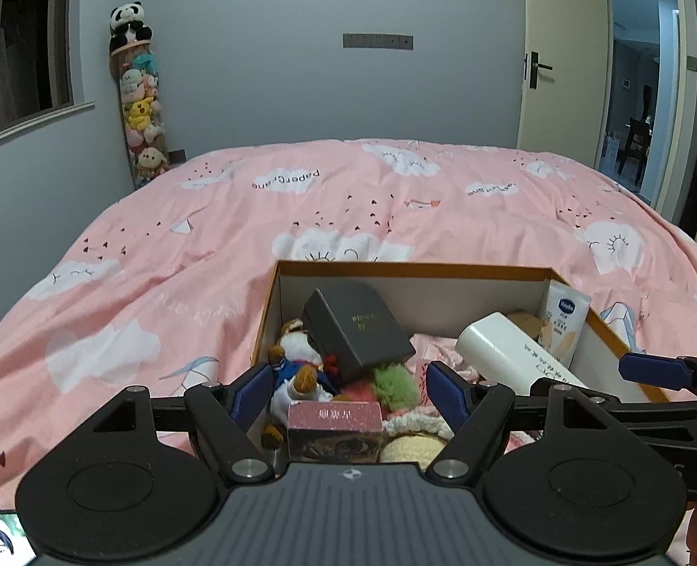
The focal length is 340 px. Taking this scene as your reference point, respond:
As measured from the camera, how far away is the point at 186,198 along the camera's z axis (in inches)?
29.27

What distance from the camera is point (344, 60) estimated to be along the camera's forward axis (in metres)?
1.744

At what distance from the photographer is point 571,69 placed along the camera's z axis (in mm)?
1603

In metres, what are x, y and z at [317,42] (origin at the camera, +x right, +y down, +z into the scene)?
(-0.190, -1.438, 1.672)

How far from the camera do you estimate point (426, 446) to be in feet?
0.631

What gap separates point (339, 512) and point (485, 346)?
0.254 meters

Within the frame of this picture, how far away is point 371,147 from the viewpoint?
3.072 feet

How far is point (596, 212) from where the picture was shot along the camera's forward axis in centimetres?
61.2

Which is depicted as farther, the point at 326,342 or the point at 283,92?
the point at 283,92

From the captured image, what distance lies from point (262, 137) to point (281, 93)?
1.001 feet

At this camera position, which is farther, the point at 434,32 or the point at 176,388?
the point at 434,32

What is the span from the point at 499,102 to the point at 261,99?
1518 millimetres

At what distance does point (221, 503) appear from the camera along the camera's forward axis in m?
0.050

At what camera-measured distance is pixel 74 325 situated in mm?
294

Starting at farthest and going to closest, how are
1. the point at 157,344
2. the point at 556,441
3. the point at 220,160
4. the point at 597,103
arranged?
the point at 597,103 → the point at 220,160 → the point at 157,344 → the point at 556,441

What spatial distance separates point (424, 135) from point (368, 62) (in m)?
0.587

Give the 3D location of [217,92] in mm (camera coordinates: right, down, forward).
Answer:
(-819, -1190, 1786)
